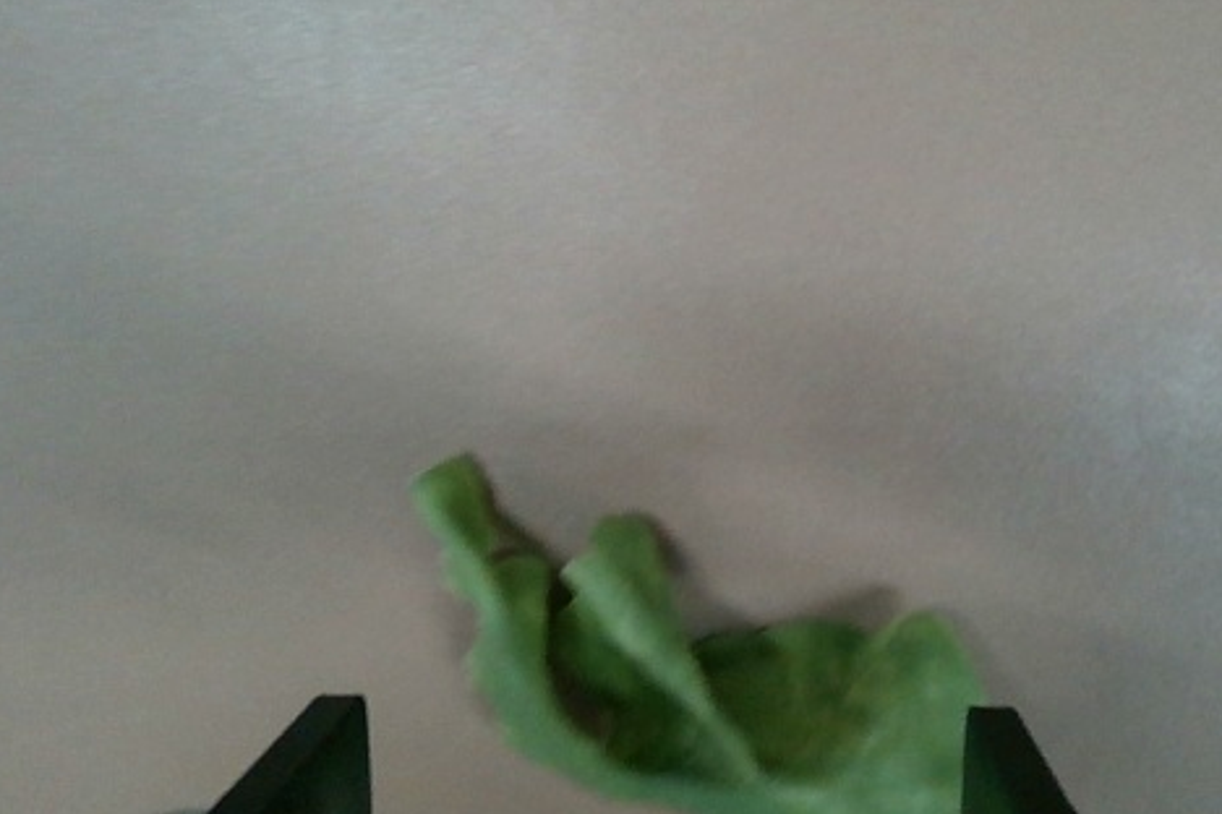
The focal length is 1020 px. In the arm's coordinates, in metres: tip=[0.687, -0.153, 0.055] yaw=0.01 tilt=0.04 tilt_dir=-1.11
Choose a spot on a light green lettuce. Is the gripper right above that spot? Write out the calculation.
Light green lettuce: at (802, 737)
Going straight down, the gripper lands at: (673, 694)
Error right in the picture ≈ 0.024 m
Error up in the picture ≈ -0.012 m
Picture right, in the arm's axes = (cos(yaw), sin(yaw)) = (cos(0.01), sin(0.01)) = (1.000, 0.010)
Picture up, in the arm's axes = (-sin(yaw), cos(yaw)) = (-0.010, 1.000)
Move = error right × picture right + error up × picture up = 0.024 × (1.000, 0.010) + (-0.012) × (-0.010, 1.000) = (0.024, -0.012) m
Goal = tip + move = (0.687, -0.153) + (0.024, -0.012) = (0.711, -0.165) m
Length of the move = √(0.024² + (-0.012)²) = 0.027 m
Lined up (within 0.02 m)? 0.027 ≥ 0.02, so no
